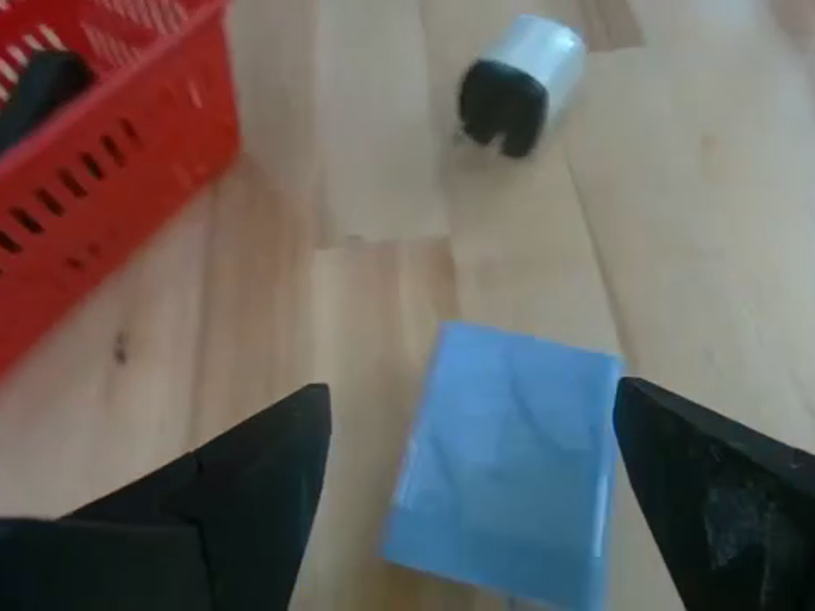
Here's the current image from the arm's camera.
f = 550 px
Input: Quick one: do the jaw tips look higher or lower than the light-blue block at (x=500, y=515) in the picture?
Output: higher
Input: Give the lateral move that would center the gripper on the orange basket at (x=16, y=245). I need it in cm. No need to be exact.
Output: 11 cm left
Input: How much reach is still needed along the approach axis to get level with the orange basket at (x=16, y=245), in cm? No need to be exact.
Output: 4 cm
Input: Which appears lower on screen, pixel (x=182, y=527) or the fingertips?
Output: pixel (x=182, y=527)
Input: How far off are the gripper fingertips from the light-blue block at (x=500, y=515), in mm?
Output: 22 mm
